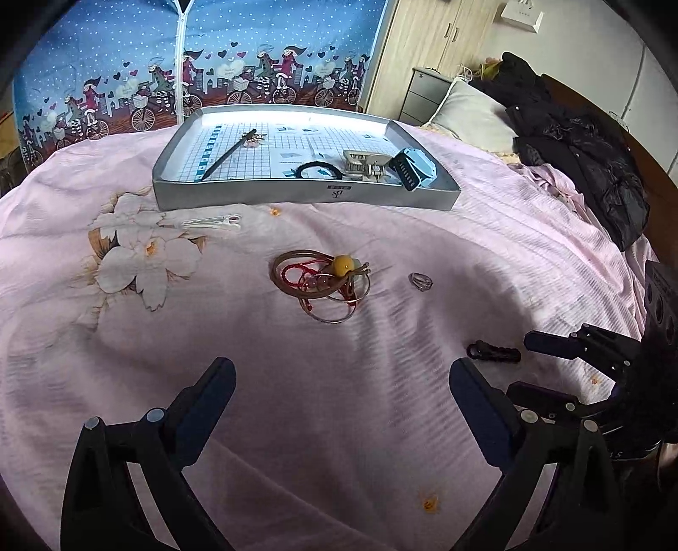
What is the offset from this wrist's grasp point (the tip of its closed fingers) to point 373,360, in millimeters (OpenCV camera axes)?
(22, 13, 30)

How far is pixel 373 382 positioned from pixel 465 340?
90 mm

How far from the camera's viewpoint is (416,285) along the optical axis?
21.4 cm

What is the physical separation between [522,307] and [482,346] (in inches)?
3.46

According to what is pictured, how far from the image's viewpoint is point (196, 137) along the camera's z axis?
298mm

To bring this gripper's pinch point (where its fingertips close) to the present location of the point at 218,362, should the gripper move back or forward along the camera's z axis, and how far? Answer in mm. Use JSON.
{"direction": "back", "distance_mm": 34}

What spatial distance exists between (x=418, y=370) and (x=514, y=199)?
398 mm

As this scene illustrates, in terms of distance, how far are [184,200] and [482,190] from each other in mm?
424

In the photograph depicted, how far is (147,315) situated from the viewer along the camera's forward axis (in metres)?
0.143

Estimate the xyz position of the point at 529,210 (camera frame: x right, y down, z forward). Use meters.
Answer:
(0.340, -0.136, 0.364)

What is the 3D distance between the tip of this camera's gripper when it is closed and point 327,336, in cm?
3.9

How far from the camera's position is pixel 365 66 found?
2.783 feet

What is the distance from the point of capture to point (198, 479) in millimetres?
83

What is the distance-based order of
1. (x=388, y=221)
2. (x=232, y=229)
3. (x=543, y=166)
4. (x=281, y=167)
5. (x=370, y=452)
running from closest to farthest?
(x=370, y=452), (x=232, y=229), (x=388, y=221), (x=281, y=167), (x=543, y=166)

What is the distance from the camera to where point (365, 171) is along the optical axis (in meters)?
0.276

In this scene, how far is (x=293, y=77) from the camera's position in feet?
2.390

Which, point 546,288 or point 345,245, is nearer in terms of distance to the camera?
point 345,245

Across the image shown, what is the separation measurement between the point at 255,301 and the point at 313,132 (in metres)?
0.322

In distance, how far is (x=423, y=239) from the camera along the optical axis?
9.82 inches

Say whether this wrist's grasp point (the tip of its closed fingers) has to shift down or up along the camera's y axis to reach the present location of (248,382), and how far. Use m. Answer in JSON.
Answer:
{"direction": "down", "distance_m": 0.020}

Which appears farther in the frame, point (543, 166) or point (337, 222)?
point (543, 166)

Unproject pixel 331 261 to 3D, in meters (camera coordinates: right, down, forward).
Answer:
(-0.008, -0.020, 0.212)

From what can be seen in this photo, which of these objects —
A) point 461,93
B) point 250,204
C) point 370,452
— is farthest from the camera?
point 461,93

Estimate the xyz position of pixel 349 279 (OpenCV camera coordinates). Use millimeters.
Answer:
(7, -5, 204)

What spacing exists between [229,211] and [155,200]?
88 mm

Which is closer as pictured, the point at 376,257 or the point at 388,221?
the point at 376,257

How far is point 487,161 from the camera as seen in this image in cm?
45.6
